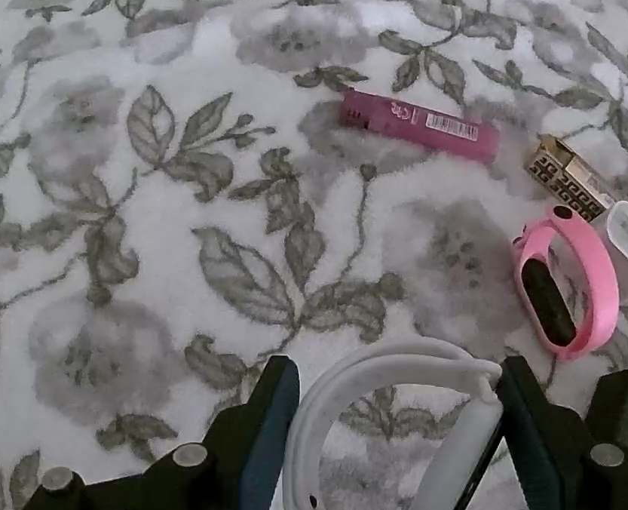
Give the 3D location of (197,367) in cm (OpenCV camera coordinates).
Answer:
(-5.0, 4.6, 18.6)

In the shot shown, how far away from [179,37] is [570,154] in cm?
22.0

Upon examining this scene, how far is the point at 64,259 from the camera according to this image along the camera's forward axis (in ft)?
0.65

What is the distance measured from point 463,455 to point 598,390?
0.426 ft

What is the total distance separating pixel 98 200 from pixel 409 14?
20.5 cm

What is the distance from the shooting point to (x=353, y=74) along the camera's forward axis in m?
0.24

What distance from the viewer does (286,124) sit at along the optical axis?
224 millimetres

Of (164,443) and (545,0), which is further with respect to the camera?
(545,0)

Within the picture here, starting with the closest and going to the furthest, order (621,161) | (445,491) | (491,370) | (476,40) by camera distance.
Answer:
1. (445,491)
2. (491,370)
3. (621,161)
4. (476,40)

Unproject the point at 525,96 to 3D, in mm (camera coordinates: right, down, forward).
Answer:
(119, -92, 234)

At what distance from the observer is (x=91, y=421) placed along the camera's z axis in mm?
176

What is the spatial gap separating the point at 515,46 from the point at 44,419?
326 millimetres

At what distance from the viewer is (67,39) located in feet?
0.79

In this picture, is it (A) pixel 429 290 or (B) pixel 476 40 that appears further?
(B) pixel 476 40

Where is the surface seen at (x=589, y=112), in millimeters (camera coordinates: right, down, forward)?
(163, -88, 233)

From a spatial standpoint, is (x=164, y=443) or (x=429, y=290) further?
(x=429, y=290)

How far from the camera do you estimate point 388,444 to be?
7.00 inches

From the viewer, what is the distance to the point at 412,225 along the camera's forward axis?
20.8 cm

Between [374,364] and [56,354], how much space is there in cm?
14.9

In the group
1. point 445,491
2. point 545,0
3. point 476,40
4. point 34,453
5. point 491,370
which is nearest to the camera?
point 445,491

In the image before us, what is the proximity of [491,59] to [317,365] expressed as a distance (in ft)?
0.65

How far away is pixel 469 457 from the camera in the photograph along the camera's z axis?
0.09m

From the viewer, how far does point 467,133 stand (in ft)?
0.70
